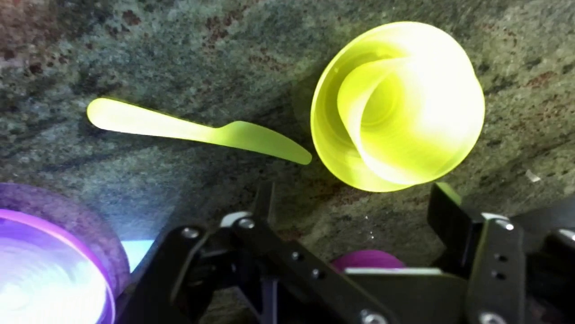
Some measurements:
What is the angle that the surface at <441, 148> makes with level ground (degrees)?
80 degrees.
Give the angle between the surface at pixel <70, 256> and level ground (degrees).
26 degrees.
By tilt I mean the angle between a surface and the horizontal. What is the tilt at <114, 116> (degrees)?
6 degrees.
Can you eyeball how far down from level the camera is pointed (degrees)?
66 degrees.
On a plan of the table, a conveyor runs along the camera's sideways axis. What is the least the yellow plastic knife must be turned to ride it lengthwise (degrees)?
14 degrees.
